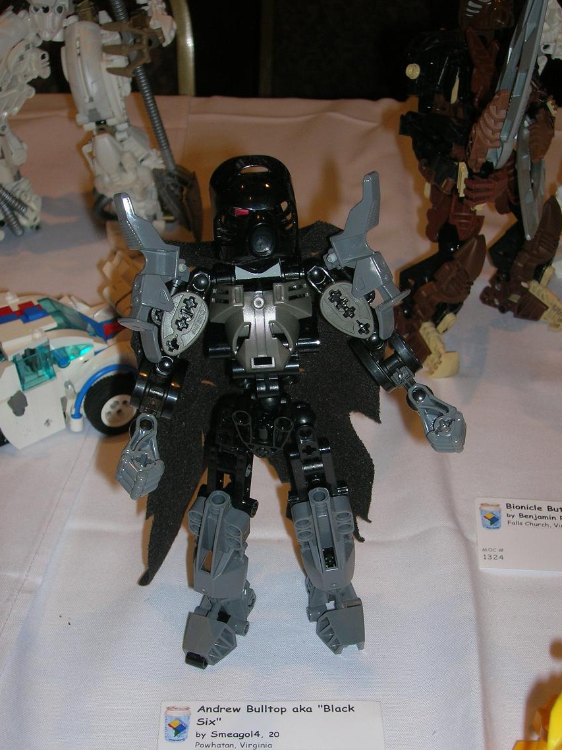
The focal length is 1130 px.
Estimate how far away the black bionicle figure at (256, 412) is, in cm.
42.7
